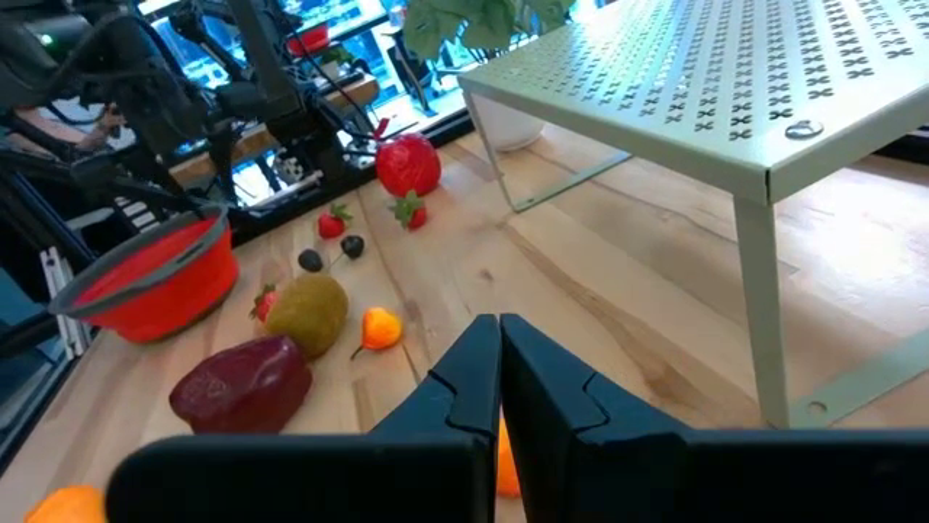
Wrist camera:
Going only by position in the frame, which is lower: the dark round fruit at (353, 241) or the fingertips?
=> the fingertips
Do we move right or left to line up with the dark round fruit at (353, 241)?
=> left
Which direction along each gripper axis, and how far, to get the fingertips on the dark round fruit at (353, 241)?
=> 12.5 cm left / 10.4 cm down / 37.7 cm forward
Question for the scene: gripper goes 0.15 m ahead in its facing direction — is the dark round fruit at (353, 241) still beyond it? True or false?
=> true
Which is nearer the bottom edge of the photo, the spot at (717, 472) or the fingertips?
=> the spot at (717, 472)
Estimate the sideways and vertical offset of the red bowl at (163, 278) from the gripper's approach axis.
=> 29.4 cm left / 11.9 cm down
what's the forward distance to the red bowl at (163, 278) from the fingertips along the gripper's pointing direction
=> 31.4 cm
